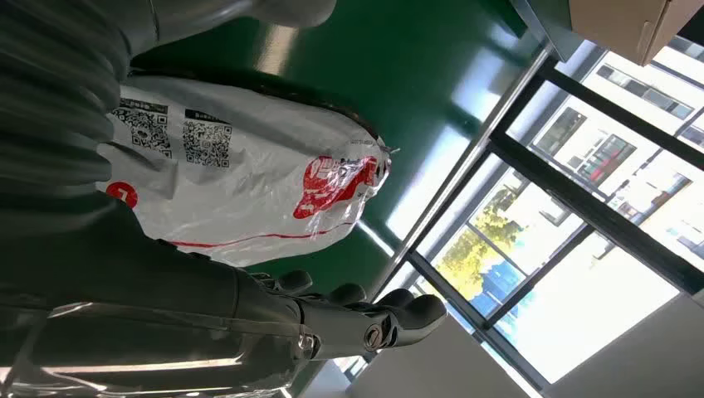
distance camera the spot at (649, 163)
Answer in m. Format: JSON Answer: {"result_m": 2.520}
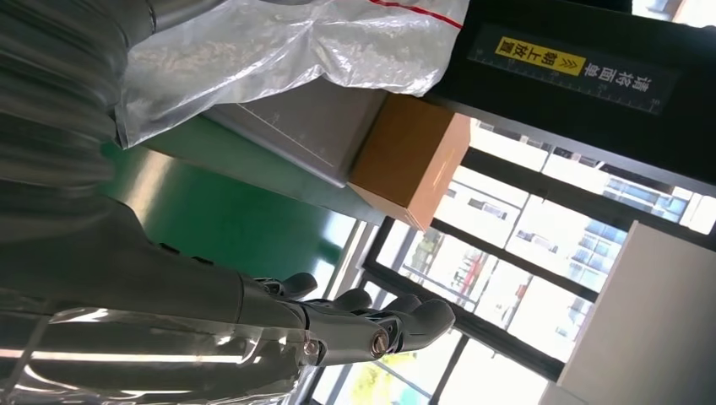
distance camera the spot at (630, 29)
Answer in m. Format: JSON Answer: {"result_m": 0.363}
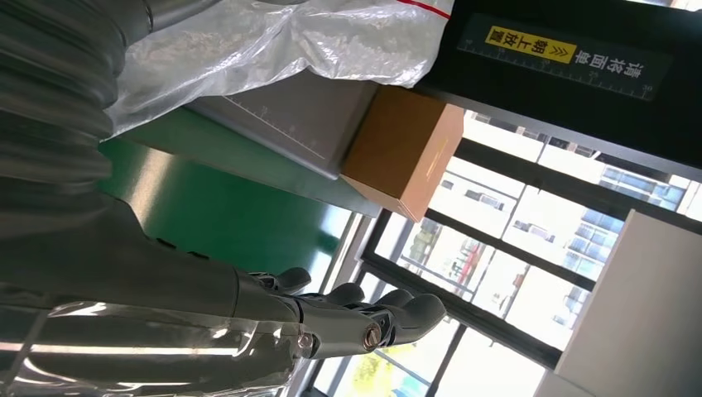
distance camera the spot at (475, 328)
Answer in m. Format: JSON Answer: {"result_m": 2.927}
